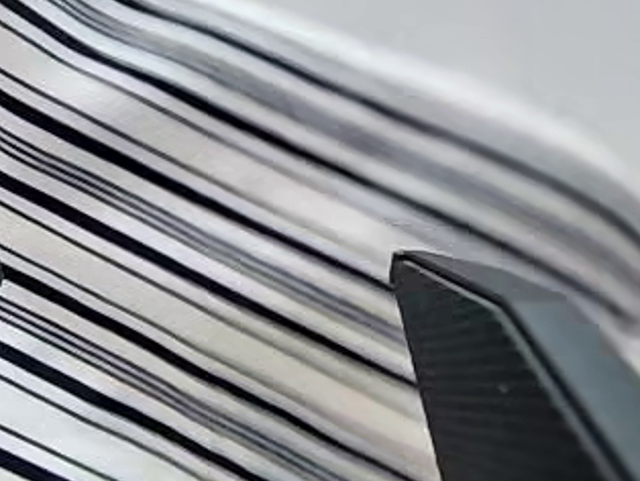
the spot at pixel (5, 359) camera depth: 14.0cm.
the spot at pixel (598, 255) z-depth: 17.2cm.
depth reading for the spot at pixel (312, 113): 15.5cm.
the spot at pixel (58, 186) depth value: 14.2cm.
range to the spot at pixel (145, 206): 14.7cm.
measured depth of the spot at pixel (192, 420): 15.1cm.
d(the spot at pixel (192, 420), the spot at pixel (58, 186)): 6.7cm.
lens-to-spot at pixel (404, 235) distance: 16.1cm.
